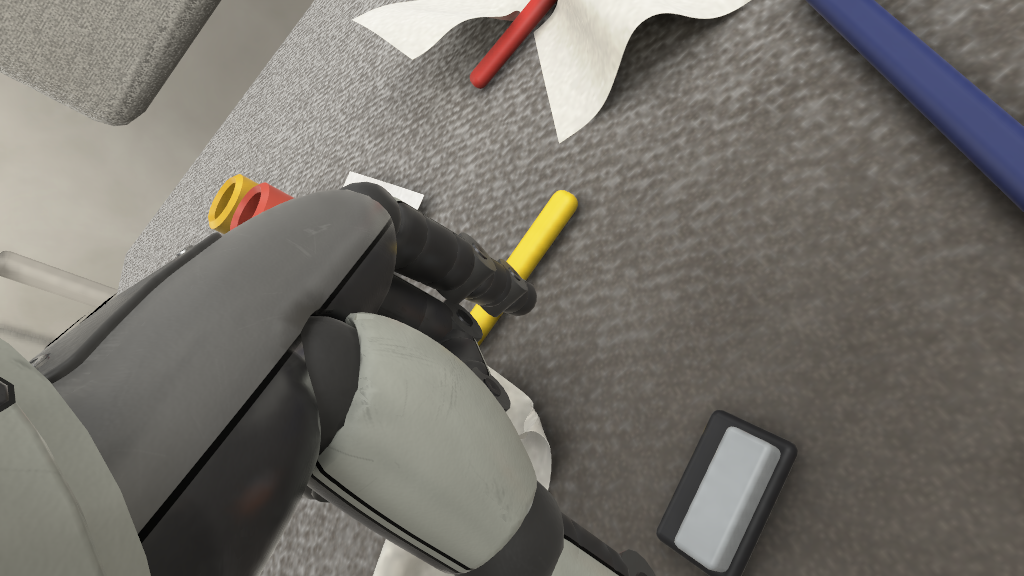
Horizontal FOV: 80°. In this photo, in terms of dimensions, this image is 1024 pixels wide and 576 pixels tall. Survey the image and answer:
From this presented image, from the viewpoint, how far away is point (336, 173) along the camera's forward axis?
18.81 inches

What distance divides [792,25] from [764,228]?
88mm

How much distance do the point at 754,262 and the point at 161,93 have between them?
2026 mm

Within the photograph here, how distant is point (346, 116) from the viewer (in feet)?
1.676

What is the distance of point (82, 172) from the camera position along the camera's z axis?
74.13 inches

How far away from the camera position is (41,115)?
1.744m

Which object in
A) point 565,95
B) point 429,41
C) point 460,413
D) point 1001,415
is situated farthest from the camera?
point 429,41

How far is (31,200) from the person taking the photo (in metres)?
1.892

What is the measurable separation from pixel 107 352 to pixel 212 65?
2.035 meters

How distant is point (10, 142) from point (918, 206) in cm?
226.6

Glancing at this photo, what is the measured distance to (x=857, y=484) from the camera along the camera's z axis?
163 mm

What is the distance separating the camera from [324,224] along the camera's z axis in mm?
93

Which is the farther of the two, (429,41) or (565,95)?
(429,41)

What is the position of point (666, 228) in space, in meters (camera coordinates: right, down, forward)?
(0.061, -0.023, 0.240)

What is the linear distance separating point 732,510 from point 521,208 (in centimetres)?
18.0

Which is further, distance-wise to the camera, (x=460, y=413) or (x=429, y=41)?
(x=429, y=41)

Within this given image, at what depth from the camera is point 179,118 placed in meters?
1.864

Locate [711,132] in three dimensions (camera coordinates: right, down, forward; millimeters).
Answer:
(80, -62, 243)

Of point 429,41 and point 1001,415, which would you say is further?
point 429,41

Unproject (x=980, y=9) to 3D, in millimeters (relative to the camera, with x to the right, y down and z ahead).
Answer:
(146, -87, 191)

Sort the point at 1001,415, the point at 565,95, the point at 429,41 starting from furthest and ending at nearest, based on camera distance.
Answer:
the point at 429,41, the point at 565,95, the point at 1001,415

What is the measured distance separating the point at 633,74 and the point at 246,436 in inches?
10.59

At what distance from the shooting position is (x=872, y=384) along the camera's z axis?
170 mm
